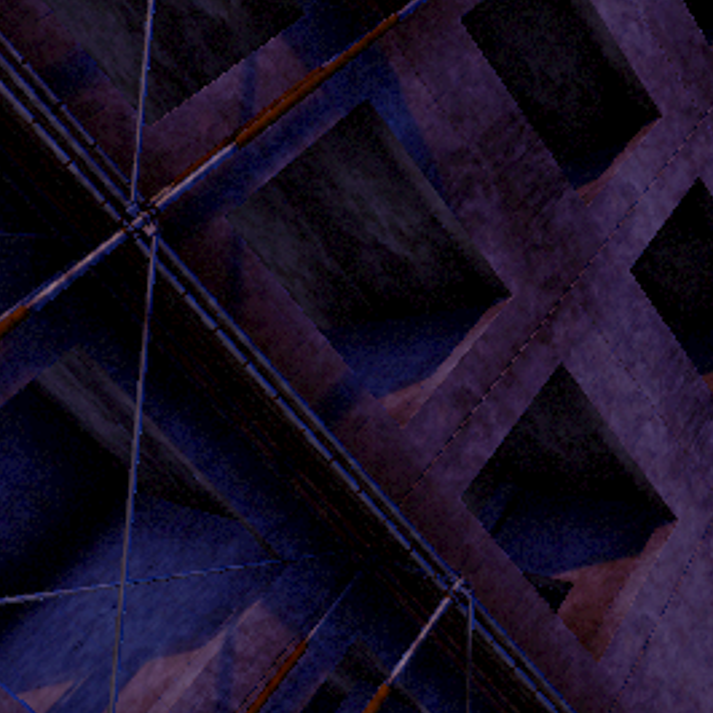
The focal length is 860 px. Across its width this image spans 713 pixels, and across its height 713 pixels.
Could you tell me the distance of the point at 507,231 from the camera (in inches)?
401

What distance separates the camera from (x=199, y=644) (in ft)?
31.5

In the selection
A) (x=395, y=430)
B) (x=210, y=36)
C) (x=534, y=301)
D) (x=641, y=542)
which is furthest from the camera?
(x=641, y=542)

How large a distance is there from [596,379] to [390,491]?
10.8 feet

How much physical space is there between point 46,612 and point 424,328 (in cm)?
692

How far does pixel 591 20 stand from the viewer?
11313 millimetres

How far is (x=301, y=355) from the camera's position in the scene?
29.0ft

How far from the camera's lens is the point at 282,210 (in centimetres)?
1362

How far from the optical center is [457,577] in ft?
24.6

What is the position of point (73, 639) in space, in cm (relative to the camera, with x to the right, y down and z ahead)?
(-356, 358, 1208)

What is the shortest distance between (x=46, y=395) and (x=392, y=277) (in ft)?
19.3

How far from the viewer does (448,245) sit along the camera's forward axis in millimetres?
11207

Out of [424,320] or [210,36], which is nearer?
[210,36]

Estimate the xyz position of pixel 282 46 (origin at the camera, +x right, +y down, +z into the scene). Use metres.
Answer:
(-0.74, -3.27, 8.83)

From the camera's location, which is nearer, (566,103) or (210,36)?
(210,36)

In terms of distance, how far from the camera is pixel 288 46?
887 centimetres

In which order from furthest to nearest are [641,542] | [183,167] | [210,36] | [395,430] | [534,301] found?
1. [641,542]
2. [210,36]
3. [534,301]
4. [395,430]
5. [183,167]

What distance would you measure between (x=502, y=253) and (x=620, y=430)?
288 cm

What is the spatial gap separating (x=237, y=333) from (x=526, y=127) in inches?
218

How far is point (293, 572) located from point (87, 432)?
683 centimetres

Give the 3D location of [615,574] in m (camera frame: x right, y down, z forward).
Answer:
(3.68, 3.01, 12.06)

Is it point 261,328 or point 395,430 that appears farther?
point 395,430

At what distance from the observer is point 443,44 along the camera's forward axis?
984cm
